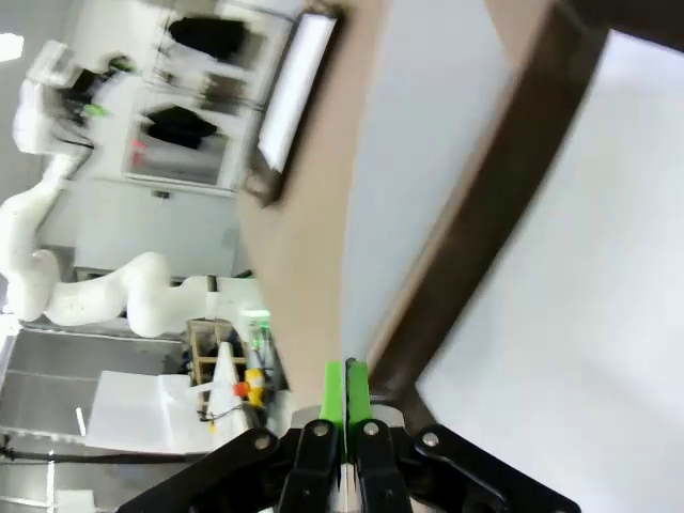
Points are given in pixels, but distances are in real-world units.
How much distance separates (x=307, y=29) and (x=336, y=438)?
796 mm

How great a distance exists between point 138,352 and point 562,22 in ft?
13.923

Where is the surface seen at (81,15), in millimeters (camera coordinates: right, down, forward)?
(-2900, -2798, 2856)

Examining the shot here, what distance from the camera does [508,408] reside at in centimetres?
22.3

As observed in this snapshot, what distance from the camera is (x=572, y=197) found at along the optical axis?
0.200 metres

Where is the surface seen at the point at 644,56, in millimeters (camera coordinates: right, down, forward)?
(175, -123, 147)

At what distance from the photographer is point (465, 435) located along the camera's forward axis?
25.1 cm

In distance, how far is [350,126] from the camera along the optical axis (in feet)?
1.560

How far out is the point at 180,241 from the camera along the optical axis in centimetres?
464.2

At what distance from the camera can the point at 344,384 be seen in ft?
0.415

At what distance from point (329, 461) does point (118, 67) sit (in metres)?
0.721

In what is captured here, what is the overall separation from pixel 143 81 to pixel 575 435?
15.274 ft

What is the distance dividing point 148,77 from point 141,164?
102.7 centimetres

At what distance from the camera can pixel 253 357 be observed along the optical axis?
44.47 inches

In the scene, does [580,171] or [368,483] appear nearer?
[368,483]

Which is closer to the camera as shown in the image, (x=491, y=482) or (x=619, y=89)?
(x=491, y=482)

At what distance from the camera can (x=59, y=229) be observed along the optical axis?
400.4cm

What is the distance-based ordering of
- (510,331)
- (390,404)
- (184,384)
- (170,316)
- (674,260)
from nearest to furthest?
1. (674,260)
2. (510,331)
3. (390,404)
4. (170,316)
5. (184,384)

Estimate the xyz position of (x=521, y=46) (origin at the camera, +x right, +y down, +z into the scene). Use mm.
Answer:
(137, -171, 240)

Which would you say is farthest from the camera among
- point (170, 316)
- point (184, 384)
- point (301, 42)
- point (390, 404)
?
point (184, 384)

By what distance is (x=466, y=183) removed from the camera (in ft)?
0.802

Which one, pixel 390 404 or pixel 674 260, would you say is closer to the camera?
pixel 674 260

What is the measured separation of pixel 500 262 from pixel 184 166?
15.102 ft
